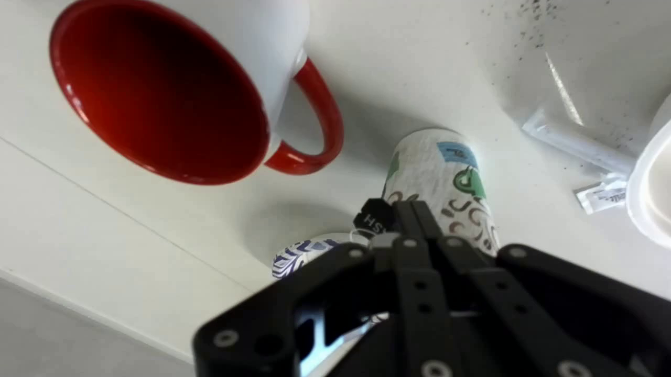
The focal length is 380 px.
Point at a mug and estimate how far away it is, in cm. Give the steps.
Location: (175, 68)
Endpoints: (63, 92), (329, 92)
Apparent span = 329 - 63 = 266 px
Real span ≈ 13.2 cm
Distance from the camera = focal length · real span / apparent span = 380 · 13.2 / 266 = 18.9 cm
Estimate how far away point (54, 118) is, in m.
0.331
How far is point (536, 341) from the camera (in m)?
0.076
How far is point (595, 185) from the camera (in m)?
0.274
